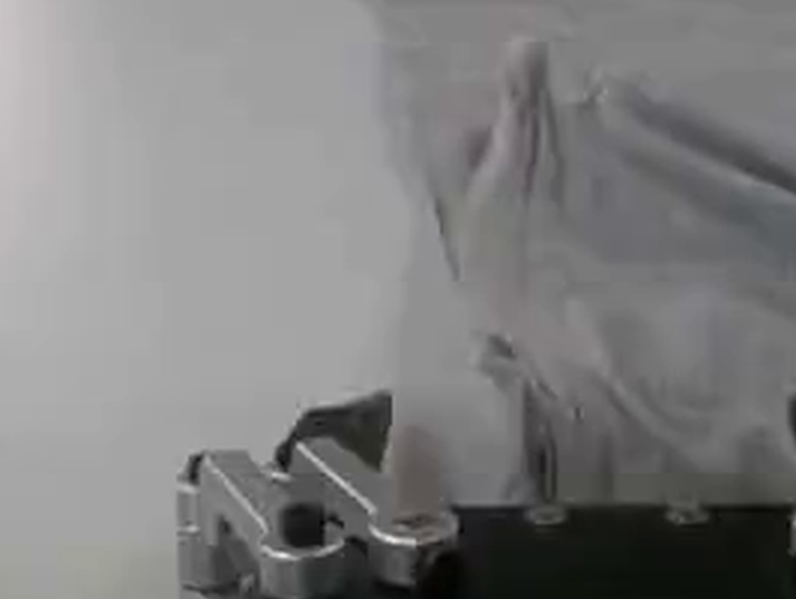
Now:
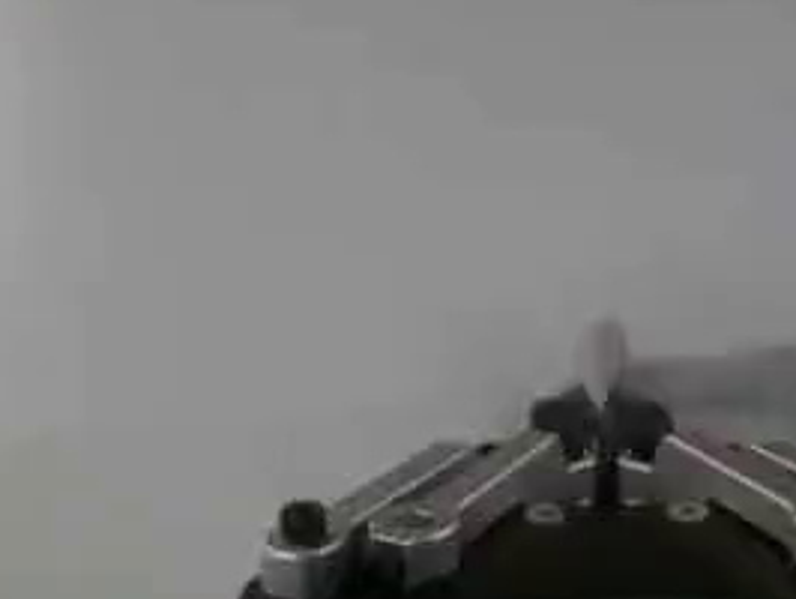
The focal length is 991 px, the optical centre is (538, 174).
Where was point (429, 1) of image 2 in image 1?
out of view
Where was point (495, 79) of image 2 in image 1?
out of view
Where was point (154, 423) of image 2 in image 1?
[145, 156]
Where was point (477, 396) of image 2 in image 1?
[371, 151]
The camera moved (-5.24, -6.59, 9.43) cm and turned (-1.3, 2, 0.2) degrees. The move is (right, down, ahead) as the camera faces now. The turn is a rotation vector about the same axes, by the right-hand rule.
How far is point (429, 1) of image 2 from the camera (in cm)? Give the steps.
In image 1: out of view, so can't triangulate
Depth ≈ 37.9 cm
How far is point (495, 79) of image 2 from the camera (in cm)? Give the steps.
In image 1: out of view, so can't triangulate
Depth ≈ 34.0 cm
